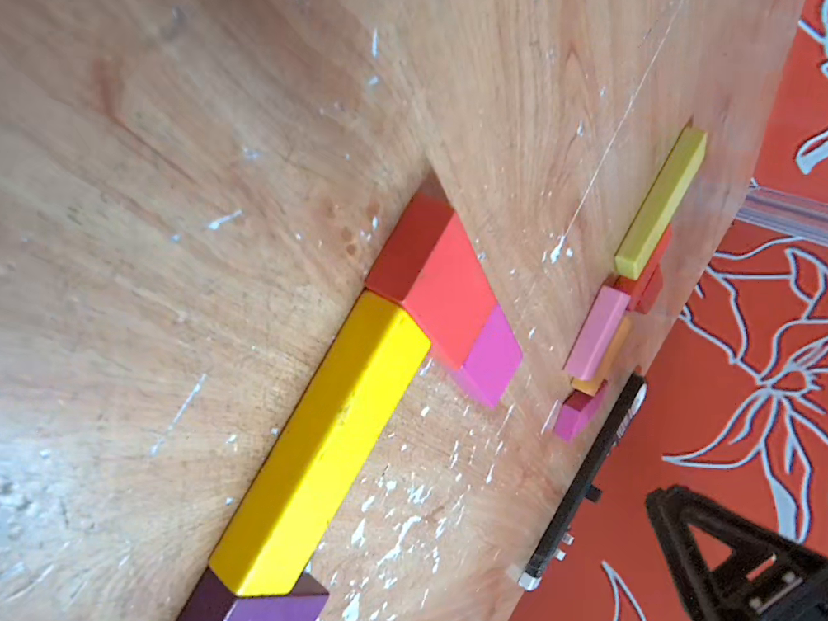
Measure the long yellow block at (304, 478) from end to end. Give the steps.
Physical size: about 8.9 cm
Edge pixels: (238, 594), (402, 309)
Size in the image = sqrt((402 - 238)^2 + (594 - 309)^2) = 329 px
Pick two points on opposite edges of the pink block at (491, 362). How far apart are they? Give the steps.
Physical size: about 3.1 cm
Edge pixels: (469, 395), (513, 331)
Size in the image = sqrt((513 - 469)^2 + (395 - 331)^2) = 78 px
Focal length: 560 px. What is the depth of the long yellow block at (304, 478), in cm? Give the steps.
Distance from the camera = focal length * physical size / size in the image = 560 * 8.9 / 329 = 15.1 cm
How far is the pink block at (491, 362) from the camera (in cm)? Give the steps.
Distance from the camera = focal length * physical size / size in the image = 560 * 3.1 / 78 = 22.3 cm
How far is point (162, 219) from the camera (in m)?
0.104
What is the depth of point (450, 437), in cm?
27.5
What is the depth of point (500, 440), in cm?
34.4
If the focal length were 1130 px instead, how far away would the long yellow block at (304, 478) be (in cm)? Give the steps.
Distance from the camera = focal length * physical size / size in the image = 1130 * 8.9 / 329 = 30.6 cm
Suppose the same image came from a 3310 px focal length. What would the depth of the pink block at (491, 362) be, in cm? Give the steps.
Distance from the camera = focal length * physical size / size in the image = 3310 * 3.1 / 78 = 131.6 cm
